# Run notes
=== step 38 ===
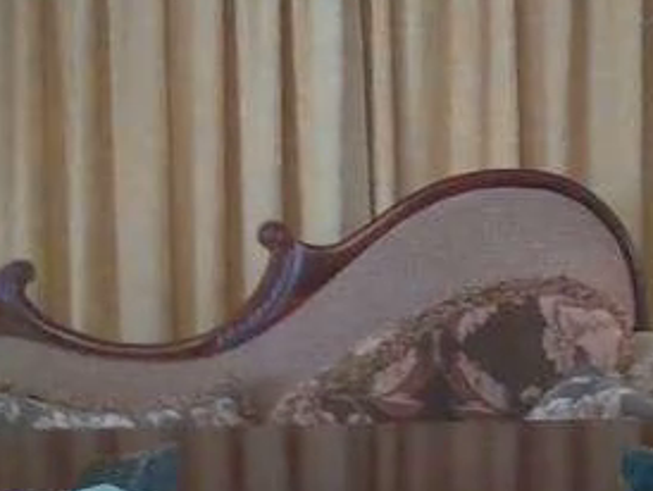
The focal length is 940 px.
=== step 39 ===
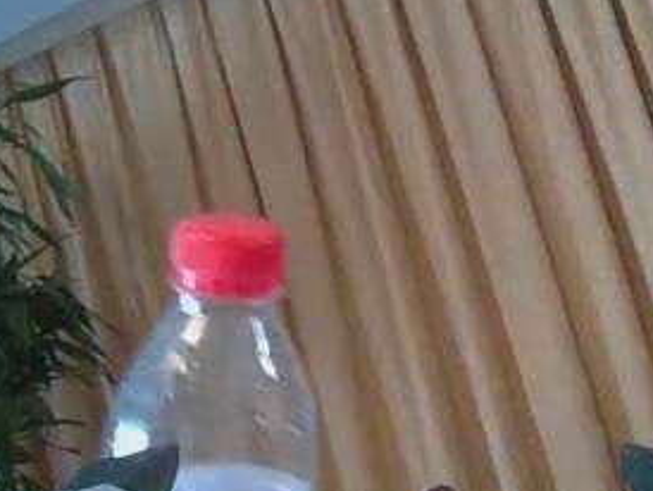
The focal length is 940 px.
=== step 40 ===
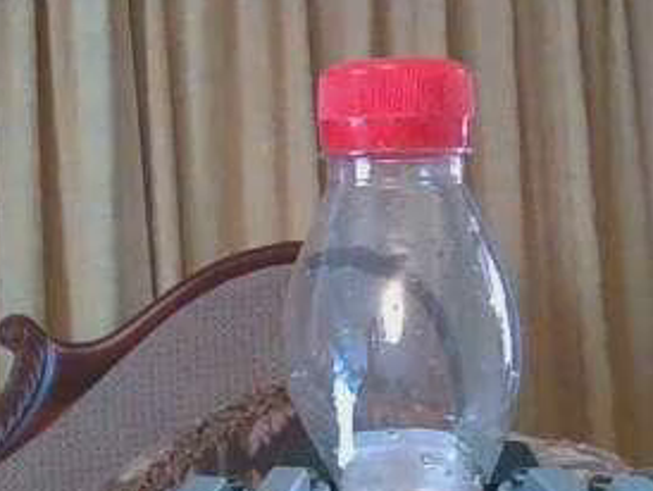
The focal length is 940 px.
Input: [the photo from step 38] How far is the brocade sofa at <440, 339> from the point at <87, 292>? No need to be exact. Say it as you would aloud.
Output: one hundred eighteen centimetres
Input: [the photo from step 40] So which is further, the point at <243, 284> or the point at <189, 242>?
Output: the point at <189, 242>
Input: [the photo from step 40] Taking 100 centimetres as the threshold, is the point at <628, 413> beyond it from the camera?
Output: yep
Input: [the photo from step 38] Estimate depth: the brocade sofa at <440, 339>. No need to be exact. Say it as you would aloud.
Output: one hundred seventy-five centimetres
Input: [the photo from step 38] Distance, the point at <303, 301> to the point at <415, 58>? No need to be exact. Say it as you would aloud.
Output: eighty-eight centimetres
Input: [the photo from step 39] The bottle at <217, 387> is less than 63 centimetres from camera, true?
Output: yep
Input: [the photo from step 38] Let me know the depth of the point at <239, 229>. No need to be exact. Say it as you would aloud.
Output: two hundred fifty-four centimetres
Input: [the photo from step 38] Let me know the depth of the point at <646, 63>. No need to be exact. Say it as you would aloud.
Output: two hundred fifty-five centimetres
